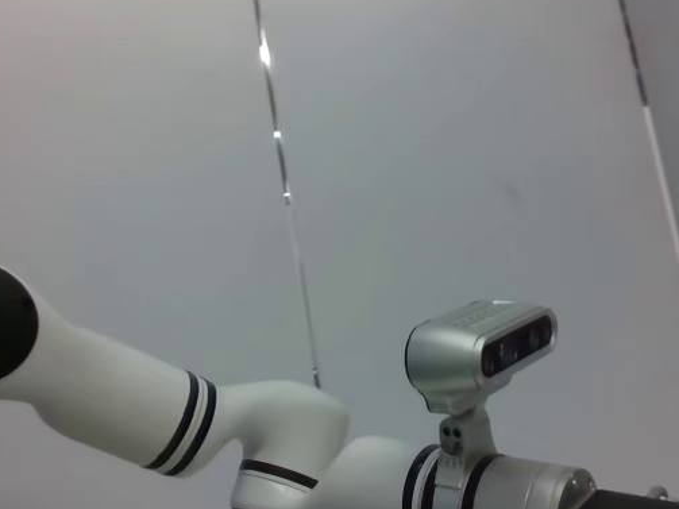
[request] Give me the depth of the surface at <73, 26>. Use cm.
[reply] about 81.6 centimetres
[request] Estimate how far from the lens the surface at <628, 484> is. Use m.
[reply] about 0.803 metres
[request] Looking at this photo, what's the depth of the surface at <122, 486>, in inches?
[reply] about 28.3 inches
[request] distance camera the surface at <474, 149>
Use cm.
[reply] about 85.4 centimetres
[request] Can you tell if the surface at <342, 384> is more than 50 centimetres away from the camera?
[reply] yes
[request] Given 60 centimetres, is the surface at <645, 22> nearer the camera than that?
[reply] no
